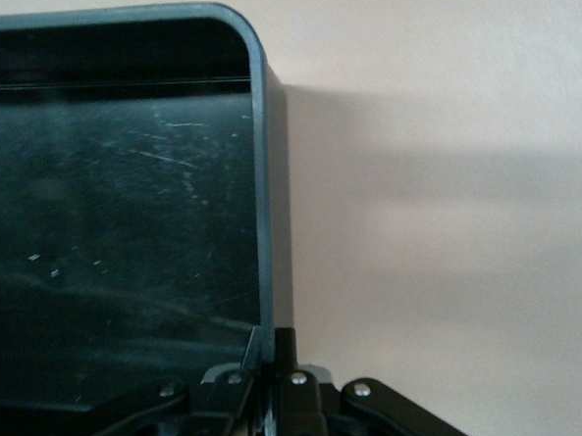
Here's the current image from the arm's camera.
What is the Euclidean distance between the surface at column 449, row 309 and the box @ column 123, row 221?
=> Around 209mm.
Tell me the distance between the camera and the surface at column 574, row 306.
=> The surface at column 574, row 306 sits about 235mm away.
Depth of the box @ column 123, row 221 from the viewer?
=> Roughly 228mm.
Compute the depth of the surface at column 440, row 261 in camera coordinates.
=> Somewhere near 232mm.
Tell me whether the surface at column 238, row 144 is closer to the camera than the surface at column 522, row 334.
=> yep
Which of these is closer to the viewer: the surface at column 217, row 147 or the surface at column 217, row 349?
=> The surface at column 217, row 147, it seems.
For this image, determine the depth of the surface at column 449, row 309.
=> I'd say 241mm.
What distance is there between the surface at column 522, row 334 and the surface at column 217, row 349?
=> Roughly 198mm.
